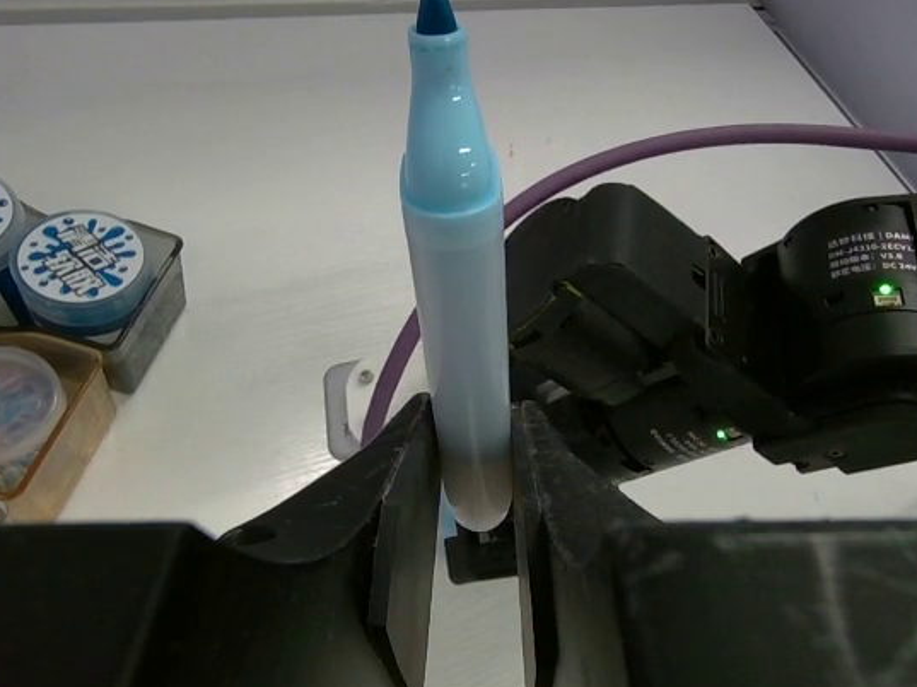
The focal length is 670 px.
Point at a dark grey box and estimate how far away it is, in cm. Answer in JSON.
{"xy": [146, 308], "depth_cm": 36.0}
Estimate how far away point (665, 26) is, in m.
0.764
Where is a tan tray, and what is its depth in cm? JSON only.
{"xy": [55, 462], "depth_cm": 32.0}
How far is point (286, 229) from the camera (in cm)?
47.9
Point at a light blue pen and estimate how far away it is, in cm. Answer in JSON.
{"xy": [456, 258], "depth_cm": 9.3}
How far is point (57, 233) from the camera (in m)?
0.350
